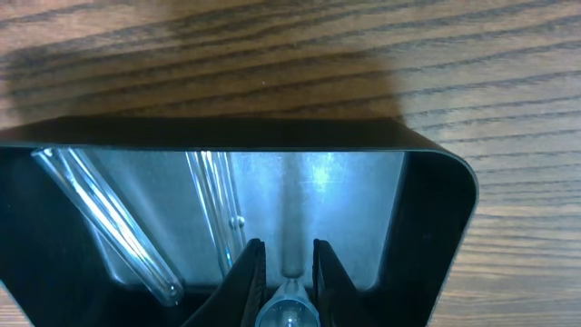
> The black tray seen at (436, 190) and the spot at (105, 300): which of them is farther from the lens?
The spot at (105, 300) is more distant.
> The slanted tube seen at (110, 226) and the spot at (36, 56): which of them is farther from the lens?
The slanted tube seen at (110, 226) is more distant.
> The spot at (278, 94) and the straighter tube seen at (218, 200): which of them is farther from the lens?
The straighter tube seen at (218, 200) is more distant.
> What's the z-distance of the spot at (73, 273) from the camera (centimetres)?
Maybe 15.3cm.
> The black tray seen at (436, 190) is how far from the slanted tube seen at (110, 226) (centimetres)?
Around 15.5cm.
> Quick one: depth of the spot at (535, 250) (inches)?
Looks like 6.6in.
